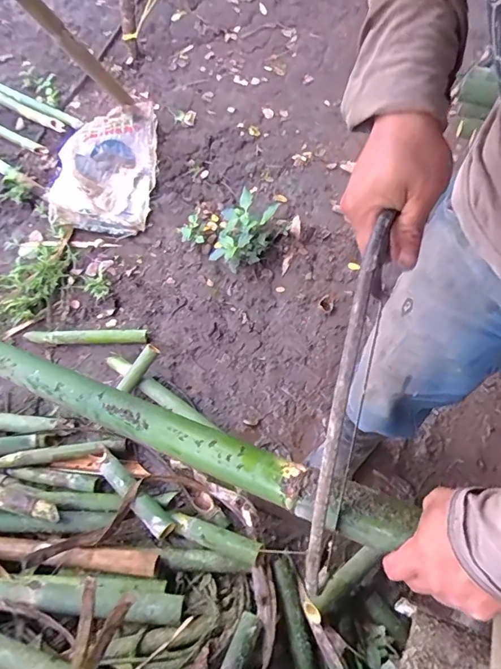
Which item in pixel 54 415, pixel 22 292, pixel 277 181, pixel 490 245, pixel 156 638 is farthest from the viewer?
pixel 277 181

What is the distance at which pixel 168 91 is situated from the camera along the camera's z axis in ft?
5.700

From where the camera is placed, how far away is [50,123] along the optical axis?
155.6cm

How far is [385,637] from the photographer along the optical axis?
833 millimetres

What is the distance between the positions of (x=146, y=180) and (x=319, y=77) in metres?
0.876

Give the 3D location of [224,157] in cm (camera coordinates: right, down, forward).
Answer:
(-9.1, -63.0, 158.5)

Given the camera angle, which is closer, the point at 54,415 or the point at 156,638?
the point at 156,638

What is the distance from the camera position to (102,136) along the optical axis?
1501 millimetres

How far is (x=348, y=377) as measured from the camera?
33.5 centimetres

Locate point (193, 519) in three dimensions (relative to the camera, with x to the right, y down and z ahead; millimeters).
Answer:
(-122, 392, 946)

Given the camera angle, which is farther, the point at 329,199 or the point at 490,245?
the point at 329,199

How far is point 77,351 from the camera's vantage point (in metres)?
1.246

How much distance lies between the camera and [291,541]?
0.982m

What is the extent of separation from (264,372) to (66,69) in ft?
4.586

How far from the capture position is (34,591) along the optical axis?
2.648 feet

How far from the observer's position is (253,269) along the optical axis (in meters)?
1.386

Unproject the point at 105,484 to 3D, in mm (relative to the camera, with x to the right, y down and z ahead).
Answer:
(-334, 346, 1027)

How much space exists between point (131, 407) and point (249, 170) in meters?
1.215

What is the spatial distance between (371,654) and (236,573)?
287 millimetres

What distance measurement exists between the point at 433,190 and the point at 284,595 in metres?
0.816

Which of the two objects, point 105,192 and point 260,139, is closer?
point 105,192

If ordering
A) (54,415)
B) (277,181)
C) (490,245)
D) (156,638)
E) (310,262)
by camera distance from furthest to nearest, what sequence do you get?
(277,181) > (310,262) > (54,415) > (156,638) > (490,245)

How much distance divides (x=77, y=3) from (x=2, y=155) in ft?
3.010
